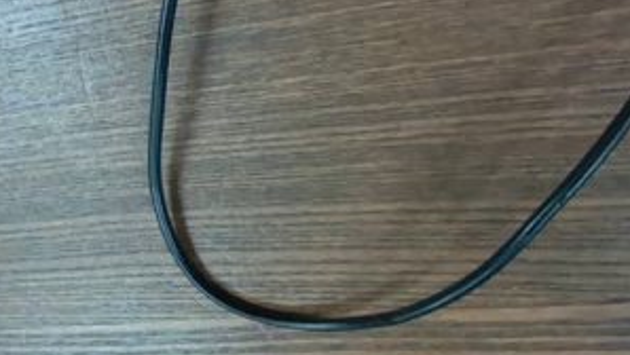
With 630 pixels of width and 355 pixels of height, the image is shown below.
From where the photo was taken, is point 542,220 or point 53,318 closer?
point 542,220

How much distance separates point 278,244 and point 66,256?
0.067m

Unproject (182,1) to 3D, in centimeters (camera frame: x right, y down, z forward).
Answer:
(-3.4, -4.5, 17.1)

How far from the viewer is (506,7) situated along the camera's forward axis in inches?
6.29

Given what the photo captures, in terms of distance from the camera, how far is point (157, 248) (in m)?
0.192

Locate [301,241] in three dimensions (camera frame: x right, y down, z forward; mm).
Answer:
(-4, 17, 184)

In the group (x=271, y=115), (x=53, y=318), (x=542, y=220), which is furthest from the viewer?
(x=53, y=318)

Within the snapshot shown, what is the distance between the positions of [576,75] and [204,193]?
0.093m

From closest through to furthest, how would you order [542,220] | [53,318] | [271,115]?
[542,220], [271,115], [53,318]

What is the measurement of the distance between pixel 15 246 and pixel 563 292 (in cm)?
15.3

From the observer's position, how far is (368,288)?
0.603 feet

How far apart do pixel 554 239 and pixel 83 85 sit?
0.412 feet

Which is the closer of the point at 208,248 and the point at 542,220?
the point at 542,220

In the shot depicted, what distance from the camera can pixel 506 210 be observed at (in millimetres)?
172

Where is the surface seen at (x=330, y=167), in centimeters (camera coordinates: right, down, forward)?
(0.3, -0.2, 17.7)

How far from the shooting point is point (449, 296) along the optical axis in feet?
0.538

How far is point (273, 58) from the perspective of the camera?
0.562 feet

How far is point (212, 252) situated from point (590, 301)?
94mm

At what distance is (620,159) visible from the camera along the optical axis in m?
0.165

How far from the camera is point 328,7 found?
16.6 cm

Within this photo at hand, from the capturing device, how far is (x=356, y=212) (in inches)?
7.04

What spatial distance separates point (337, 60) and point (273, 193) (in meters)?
0.038

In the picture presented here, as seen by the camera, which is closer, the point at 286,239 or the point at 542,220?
the point at 542,220
